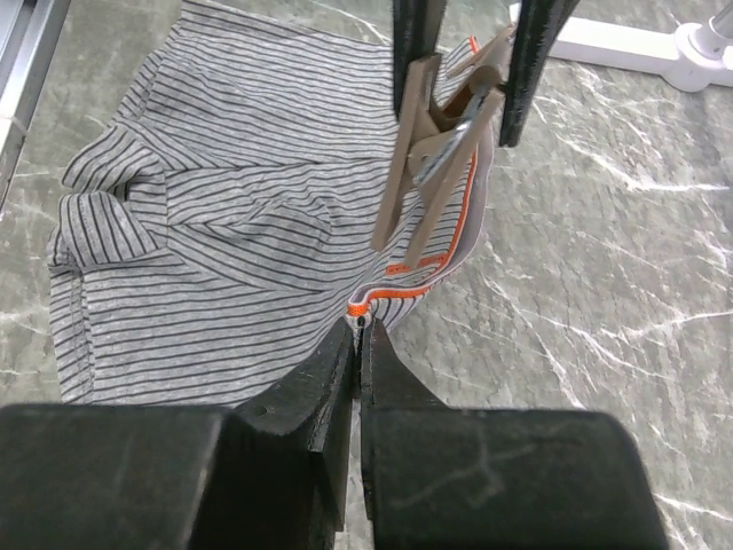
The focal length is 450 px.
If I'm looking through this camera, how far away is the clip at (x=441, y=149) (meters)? Around 0.115 meters.
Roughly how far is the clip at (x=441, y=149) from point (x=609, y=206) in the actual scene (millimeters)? Around 292 millimeters.
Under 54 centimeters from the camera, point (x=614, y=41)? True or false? True.
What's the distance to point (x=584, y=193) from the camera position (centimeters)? Around 35.3 centimeters.
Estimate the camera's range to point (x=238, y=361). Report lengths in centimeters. Around 25.8 centimeters.
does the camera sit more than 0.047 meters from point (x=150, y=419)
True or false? False.
